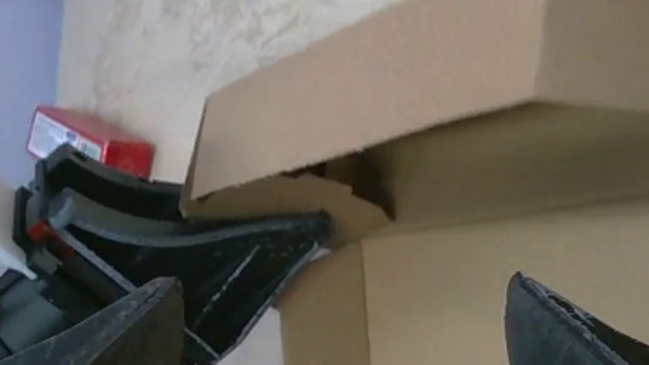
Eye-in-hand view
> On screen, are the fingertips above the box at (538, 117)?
No.
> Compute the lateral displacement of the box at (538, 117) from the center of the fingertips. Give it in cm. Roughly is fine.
8 cm to the right.
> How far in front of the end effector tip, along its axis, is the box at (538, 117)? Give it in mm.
118 mm.
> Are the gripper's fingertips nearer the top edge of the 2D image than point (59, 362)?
Yes.
